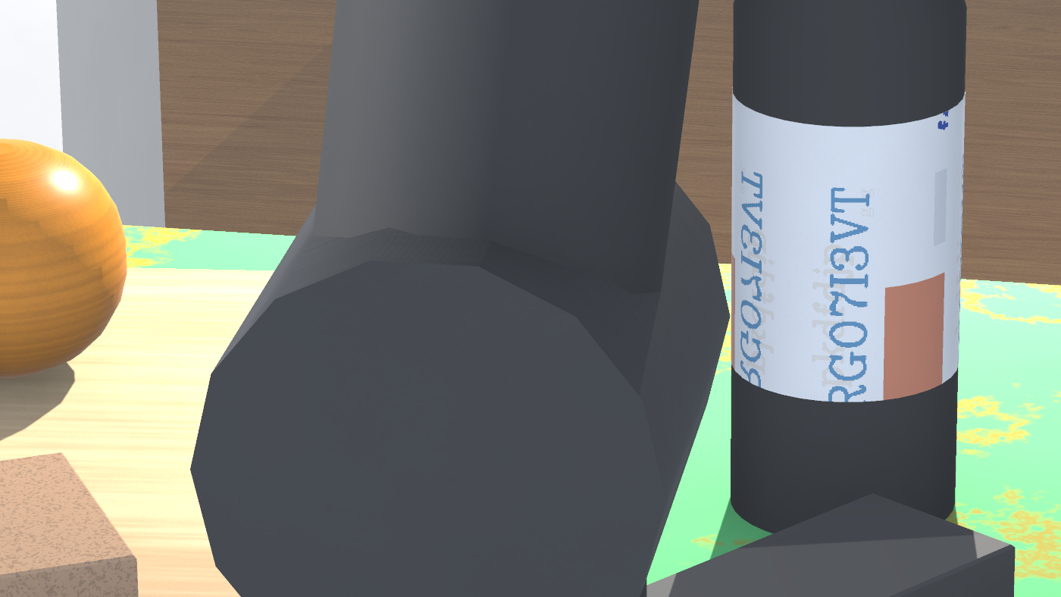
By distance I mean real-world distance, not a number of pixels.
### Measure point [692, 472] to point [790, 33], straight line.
147 mm.

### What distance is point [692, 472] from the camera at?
1304 mm.

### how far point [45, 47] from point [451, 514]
2174 mm.

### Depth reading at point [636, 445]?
970 mm.

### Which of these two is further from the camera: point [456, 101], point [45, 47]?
Point [45, 47].

